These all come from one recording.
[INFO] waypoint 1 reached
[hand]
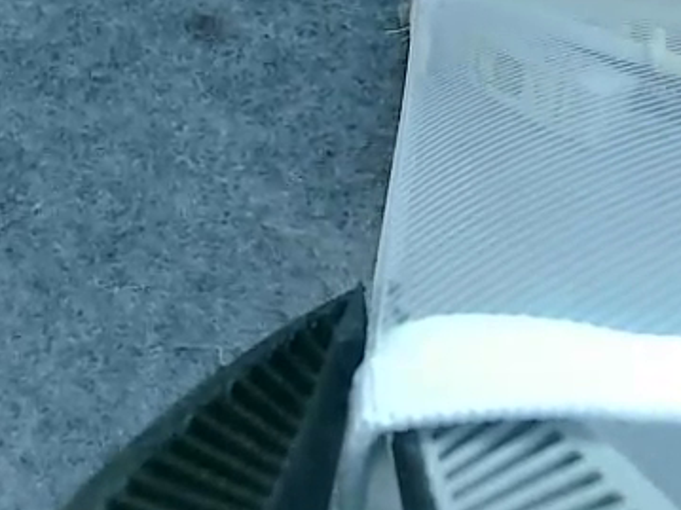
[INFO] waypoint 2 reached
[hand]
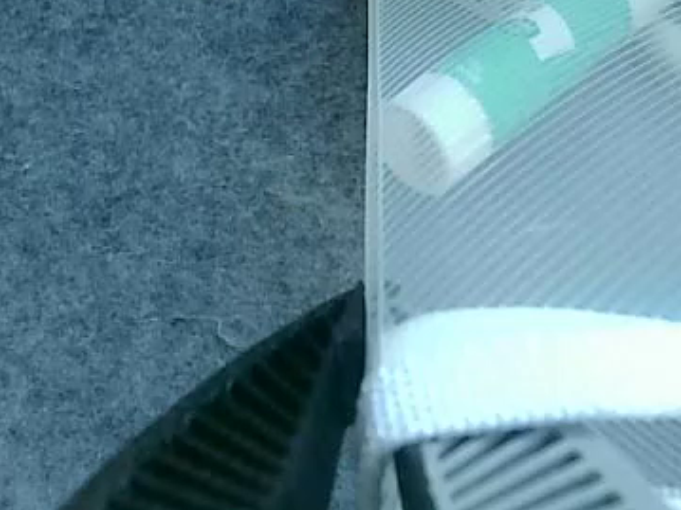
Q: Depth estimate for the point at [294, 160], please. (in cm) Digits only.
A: 25.6
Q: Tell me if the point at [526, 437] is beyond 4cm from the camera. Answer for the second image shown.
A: yes
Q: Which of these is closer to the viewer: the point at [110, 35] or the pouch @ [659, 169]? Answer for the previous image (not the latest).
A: pouch @ [659, 169]
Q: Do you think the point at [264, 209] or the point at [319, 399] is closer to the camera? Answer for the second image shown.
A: point at [319, 399]
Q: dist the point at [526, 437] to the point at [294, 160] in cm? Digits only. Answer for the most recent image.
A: 17.1
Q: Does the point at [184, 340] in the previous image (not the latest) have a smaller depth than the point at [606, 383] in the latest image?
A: no
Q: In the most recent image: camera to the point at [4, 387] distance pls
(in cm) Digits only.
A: 26.5
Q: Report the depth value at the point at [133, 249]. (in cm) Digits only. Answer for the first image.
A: 27.8
